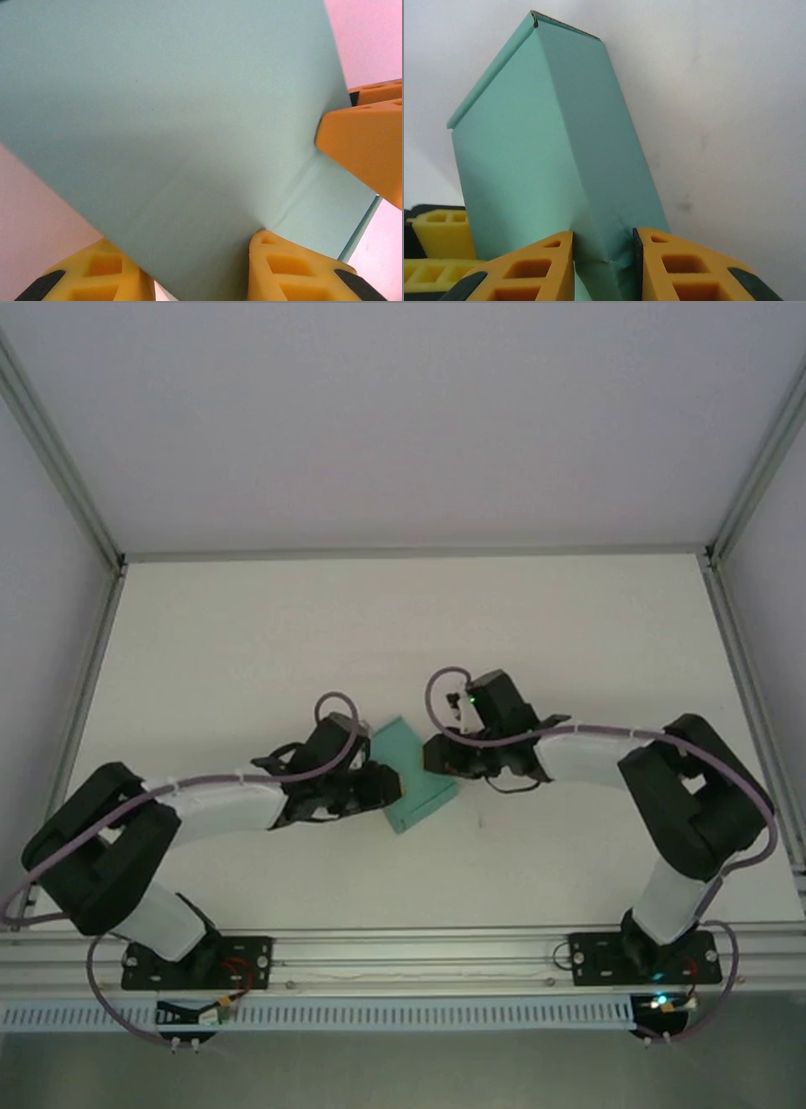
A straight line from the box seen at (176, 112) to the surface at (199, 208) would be 2.9 cm long.
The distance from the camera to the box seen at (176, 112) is 6.4 cm.
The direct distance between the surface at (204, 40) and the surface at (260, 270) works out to 6.2 cm.
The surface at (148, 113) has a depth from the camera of 6.0 cm.
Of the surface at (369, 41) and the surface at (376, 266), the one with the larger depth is the surface at (376, 266).
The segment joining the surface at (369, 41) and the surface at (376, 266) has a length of 20.9 cm.
